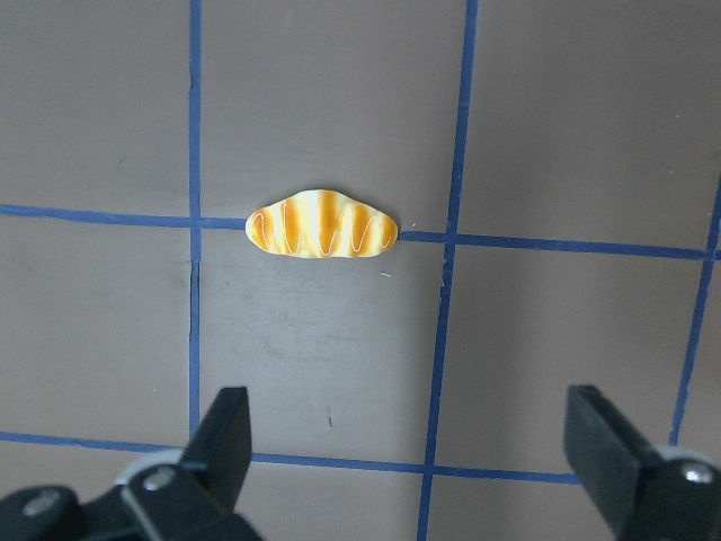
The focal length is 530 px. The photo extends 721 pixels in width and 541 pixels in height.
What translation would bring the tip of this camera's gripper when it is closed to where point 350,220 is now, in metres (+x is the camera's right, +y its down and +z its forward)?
(-0.028, -0.080, 0.296)

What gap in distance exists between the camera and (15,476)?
54.7cm

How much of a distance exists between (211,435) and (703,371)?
52.7 centimetres

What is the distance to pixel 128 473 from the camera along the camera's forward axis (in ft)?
1.781

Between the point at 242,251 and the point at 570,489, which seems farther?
the point at 570,489

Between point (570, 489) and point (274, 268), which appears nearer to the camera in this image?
point (274, 268)

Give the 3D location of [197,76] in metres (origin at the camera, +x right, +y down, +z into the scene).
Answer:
(-0.151, -0.169, 0.463)

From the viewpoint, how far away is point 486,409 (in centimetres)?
51.7

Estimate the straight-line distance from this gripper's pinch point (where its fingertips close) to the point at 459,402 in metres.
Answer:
0.377

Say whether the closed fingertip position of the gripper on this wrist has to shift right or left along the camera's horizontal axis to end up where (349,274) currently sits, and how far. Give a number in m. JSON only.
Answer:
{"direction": "left", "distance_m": 0.030}

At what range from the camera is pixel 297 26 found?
453 millimetres

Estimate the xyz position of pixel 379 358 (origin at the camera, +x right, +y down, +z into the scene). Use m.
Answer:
(0.009, 0.087, 0.510)

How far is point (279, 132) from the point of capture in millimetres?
470

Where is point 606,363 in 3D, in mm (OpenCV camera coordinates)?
(226, 91, 503)

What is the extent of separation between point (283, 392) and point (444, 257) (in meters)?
0.206

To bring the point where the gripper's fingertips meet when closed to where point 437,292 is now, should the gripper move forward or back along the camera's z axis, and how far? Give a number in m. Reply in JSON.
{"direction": "forward", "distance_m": 0.336}

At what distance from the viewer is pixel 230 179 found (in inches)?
18.89

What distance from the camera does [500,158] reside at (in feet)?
1.538

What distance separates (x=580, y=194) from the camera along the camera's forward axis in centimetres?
47.2

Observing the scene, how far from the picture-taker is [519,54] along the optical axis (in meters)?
0.451

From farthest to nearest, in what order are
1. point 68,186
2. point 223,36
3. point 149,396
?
1. point 149,396
2. point 68,186
3. point 223,36

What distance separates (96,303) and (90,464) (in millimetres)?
174

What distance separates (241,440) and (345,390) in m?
0.392

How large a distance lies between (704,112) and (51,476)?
72.1 centimetres

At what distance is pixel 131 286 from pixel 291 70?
0.252 meters

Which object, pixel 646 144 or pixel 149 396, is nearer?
pixel 646 144

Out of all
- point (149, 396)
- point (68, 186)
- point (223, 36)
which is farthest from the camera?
point (149, 396)
